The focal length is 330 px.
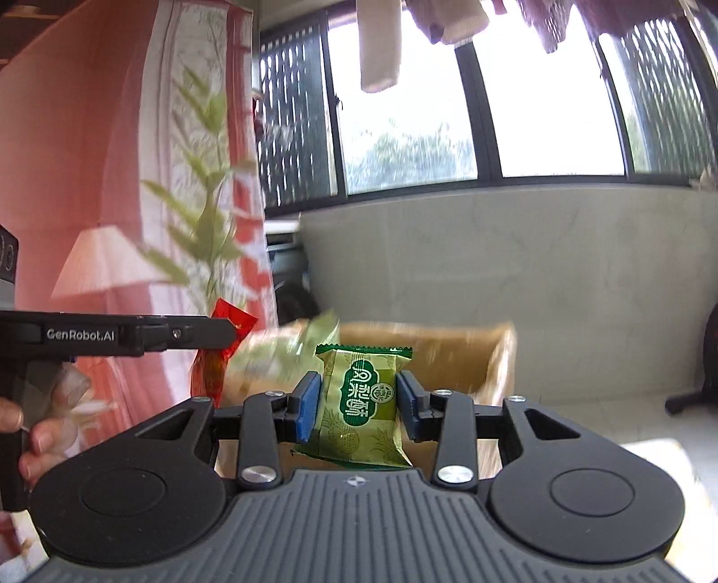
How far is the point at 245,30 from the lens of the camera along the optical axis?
0.786 m

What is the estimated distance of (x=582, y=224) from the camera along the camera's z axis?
1.167 m

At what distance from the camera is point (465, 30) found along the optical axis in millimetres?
696

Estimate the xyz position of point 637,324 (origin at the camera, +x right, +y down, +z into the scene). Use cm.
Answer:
(128.4, 12.7, 113.6)

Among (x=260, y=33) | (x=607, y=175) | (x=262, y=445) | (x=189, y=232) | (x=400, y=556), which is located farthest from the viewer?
(x=260, y=33)

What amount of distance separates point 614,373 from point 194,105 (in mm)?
1912

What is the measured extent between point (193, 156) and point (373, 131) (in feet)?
3.652

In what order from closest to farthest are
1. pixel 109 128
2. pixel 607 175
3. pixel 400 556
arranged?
pixel 400 556 → pixel 109 128 → pixel 607 175

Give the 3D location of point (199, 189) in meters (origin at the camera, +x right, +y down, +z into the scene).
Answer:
(-0.377, -0.258, 0.715)

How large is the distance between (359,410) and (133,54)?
2.858 feet

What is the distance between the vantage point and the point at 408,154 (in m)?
1.531

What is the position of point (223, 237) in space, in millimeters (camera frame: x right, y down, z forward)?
(-333, -148, 788)

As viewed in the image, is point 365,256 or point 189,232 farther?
point 365,256

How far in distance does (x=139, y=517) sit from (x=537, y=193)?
1504 mm

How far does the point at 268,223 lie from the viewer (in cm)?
139.0

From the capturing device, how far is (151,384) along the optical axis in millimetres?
602

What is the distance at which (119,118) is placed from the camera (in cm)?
49.9

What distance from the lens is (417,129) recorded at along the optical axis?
148.4cm

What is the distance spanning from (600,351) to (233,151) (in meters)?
1.643

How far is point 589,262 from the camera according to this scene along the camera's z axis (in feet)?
3.895

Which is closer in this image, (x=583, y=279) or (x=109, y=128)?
(x=109, y=128)

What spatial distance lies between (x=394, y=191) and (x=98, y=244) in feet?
4.353

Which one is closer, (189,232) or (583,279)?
(189,232)
